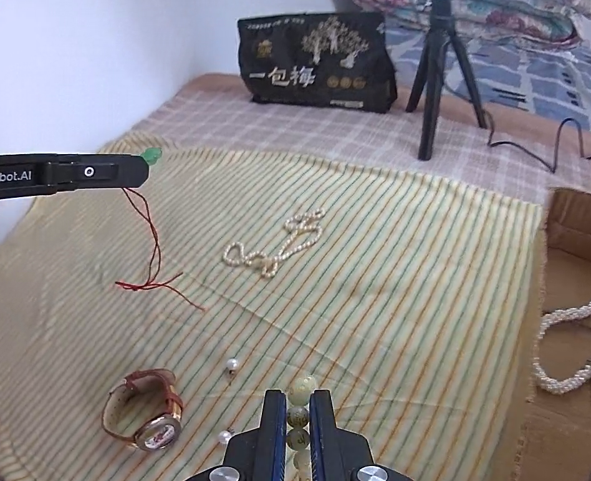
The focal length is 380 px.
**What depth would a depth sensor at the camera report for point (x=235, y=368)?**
From the look of it, point (x=235, y=368) is 24.9cm from the camera.

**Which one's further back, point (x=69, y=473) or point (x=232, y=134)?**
Between point (x=69, y=473) and point (x=232, y=134), the more distant from the lens is point (x=232, y=134).

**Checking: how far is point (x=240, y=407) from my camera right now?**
In camera coordinates, point (x=240, y=407) has a depth of 23.0cm.

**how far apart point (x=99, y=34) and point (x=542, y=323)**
As the crow flies, point (x=99, y=34) to point (x=542, y=323) is 69.1cm.

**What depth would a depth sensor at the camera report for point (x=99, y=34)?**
From the viewpoint of this photo, point (x=99, y=34) is 50.4cm away.

